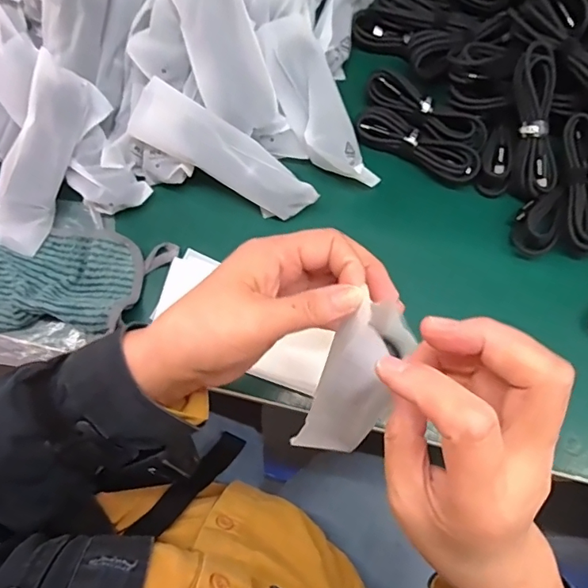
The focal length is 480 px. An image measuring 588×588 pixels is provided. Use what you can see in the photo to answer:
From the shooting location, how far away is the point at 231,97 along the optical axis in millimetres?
413

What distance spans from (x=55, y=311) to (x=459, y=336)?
31.5 cm

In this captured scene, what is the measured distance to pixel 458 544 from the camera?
0.19 meters

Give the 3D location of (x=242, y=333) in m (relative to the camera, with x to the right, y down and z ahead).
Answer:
(-0.026, 0.021, 0.236)

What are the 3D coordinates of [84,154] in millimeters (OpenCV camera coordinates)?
(-174, -113, 417)

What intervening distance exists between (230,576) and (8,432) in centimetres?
14.6

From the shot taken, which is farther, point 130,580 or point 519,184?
point 519,184

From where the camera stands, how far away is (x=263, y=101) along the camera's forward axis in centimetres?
42.0

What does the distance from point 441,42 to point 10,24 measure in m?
0.34

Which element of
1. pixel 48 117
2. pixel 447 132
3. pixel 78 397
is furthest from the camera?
pixel 447 132

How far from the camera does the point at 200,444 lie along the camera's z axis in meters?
0.49

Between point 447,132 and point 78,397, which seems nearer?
point 78,397

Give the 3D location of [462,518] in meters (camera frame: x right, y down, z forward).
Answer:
(0.065, 0.088, 0.178)

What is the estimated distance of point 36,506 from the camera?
0.893 ft

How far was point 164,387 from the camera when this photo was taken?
0.846 feet

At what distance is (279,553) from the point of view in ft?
1.11

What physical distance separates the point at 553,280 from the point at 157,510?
1.266 feet

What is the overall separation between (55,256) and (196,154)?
0.488ft

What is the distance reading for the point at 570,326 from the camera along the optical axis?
1.382 feet

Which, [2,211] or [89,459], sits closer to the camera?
[89,459]

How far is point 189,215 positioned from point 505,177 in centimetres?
27.6

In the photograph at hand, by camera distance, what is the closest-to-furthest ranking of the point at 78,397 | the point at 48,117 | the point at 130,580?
1. the point at 130,580
2. the point at 78,397
3. the point at 48,117

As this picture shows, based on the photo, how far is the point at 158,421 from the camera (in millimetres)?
271
